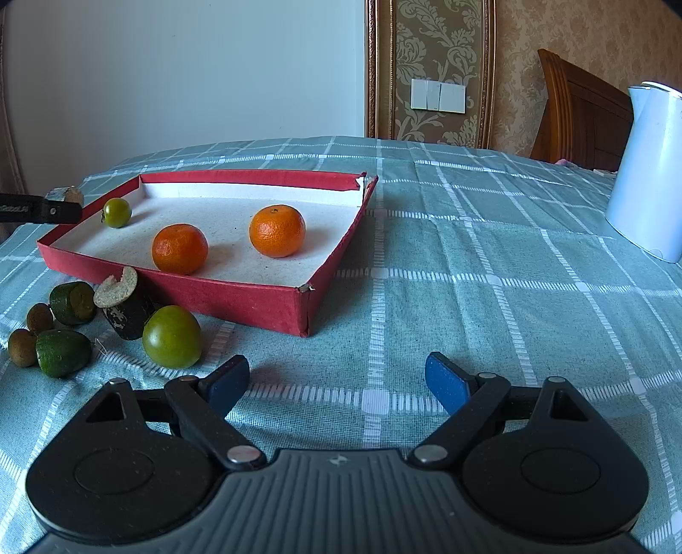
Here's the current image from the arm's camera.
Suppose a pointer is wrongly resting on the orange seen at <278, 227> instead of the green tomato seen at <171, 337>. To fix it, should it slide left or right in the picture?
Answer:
Left
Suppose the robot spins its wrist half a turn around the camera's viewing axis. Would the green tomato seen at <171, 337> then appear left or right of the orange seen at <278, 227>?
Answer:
Right
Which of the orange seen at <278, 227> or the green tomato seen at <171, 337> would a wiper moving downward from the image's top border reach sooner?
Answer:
The orange
